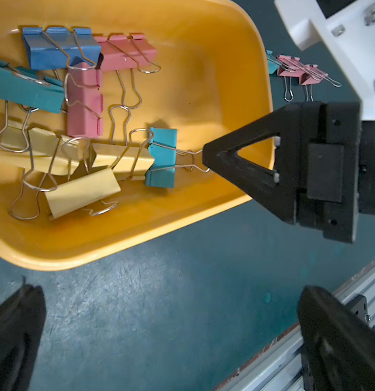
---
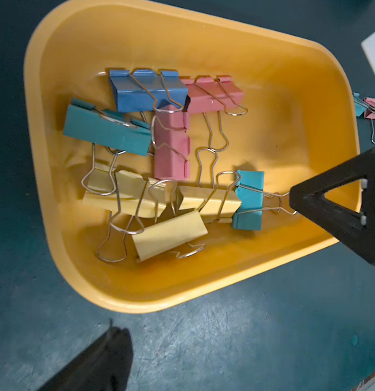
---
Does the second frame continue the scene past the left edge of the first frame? yes
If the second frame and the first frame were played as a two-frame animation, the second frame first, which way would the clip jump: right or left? left
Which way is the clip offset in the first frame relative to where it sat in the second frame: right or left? left
